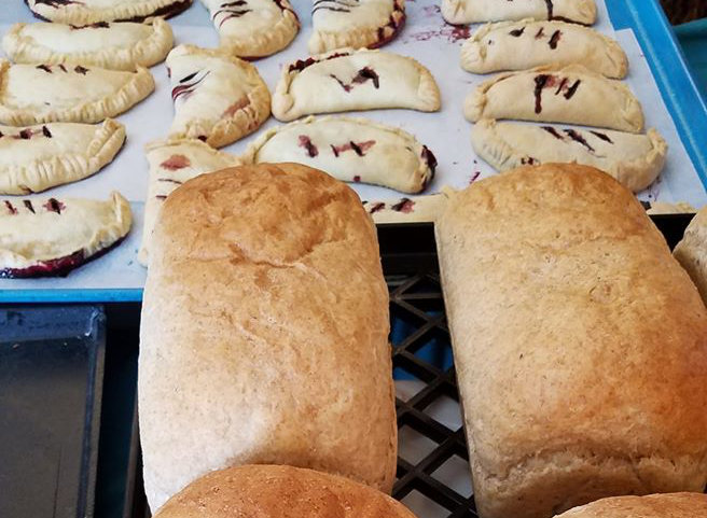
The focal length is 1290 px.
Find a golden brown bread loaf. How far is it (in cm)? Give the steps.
Position in the image: (264, 332)
Edge pixels: (264, 461), (267, 167)
Span in the image = sqrt((267 - 264)**2 + (461 - 167)**2) = 294 px
Physical span ~ 15.0 cm
Distance = focal length * physical span / span in the image = 1290 * 15.0 / 294 = 65.8 cm
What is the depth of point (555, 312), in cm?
67.3
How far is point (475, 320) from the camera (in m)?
0.697
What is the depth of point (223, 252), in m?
0.675
